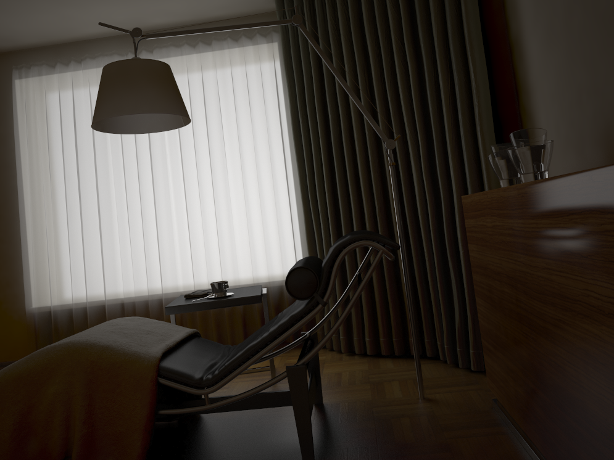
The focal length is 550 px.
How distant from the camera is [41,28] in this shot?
380 centimetres

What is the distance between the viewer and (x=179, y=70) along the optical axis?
3.97m

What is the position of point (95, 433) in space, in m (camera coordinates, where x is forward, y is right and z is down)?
(2.11, -0.79, 0.76)

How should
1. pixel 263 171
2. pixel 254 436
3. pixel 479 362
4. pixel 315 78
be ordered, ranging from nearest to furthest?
pixel 254 436 < pixel 479 362 < pixel 315 78 < pixel 263 171

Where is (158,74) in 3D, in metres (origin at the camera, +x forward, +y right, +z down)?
(2.40, -0.67, -0.70)

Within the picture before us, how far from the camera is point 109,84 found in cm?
236

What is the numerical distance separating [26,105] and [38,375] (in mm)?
2667

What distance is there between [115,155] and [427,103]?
2.32 metres

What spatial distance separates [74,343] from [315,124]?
2.09 meters

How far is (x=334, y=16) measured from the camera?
134 inches

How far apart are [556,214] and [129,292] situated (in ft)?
11.0

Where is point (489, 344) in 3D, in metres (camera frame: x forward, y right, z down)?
(2.23, 0.73, 0.45)

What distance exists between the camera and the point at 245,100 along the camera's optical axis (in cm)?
394

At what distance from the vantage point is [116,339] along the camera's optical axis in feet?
7.37

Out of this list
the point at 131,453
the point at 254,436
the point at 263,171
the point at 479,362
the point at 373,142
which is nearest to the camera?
the point at 131,453

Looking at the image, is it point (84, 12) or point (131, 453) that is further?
point (84, 12)

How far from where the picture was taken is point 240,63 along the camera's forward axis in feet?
13.0

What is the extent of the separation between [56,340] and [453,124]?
3188 mm

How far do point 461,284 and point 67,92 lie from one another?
317cm

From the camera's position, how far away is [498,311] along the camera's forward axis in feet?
6.52

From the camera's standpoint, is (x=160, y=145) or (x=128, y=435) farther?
(x=160, y=145)

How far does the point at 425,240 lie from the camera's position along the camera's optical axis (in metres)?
3.09

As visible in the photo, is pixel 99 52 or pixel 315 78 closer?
pixel 315 78
